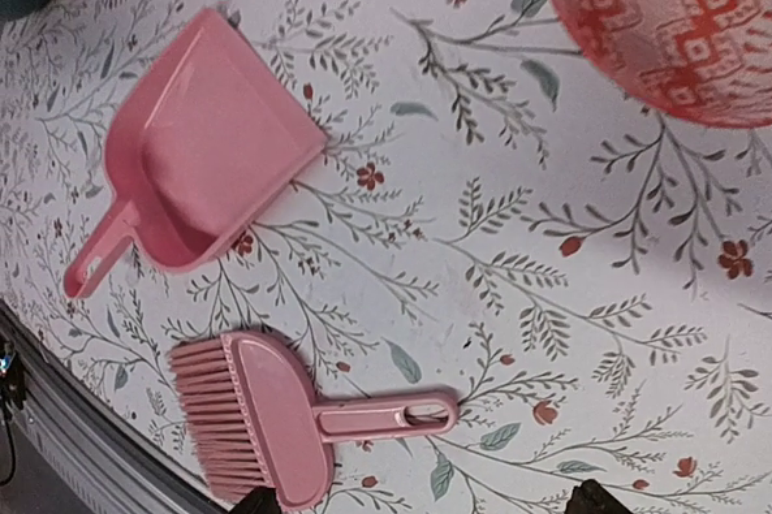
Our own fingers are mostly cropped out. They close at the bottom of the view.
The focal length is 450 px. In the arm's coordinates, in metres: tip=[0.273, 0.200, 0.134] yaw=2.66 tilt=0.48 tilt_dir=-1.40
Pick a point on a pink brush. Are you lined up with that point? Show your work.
Pink brush: at (262, 431)
Going straight down, the gripper lands at: (498, 376)
Error right in the image ≈ -0.140 m
Error up in the image ≈ -0.045 m
Image right, in the arm's axes = (cos(yaw), sin(yaw)) = (cos(2.66), sin(2.66)) = (-0.886, 0.463)
Image up, in the arm's axes = (-sin(yaw), cos(yaw)) = (-0.463, -0.886)
Move = error right · image right + error up · image up = -0.140 · (-0.886, 0.463) + (-0.045) · (-0.463, -0.886) = (0.145, -0.025) m
Target = tip + move = (0.273, 0.200) + (0.145, -0.025) = (0.418, 0.175) m
Distance to move = √(0.145² + (-0.025)²) = 0.147 m
Lined up (within 0.02 m)? 0.147 ≥ 0.02, so no
